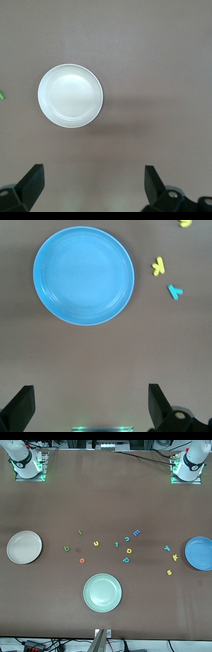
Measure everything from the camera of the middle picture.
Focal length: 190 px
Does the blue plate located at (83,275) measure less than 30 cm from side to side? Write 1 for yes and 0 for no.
1
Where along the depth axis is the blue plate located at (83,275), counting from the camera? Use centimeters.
Looks like 39.4 cm.
